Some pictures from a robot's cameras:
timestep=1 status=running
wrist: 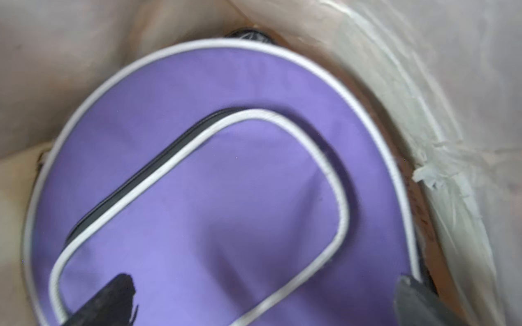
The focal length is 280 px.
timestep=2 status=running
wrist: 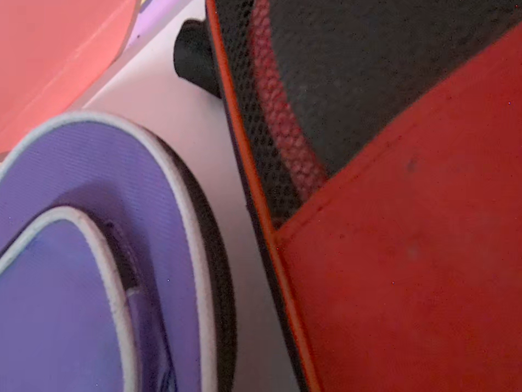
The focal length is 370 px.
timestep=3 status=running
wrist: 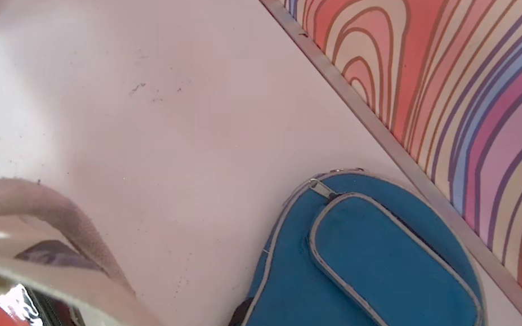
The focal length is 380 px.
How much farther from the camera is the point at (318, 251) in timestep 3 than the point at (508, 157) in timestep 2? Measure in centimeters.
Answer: 30 cm
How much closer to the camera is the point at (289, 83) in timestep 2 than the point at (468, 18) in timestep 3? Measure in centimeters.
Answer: 29 cm
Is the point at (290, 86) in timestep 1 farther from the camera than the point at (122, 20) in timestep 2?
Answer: no
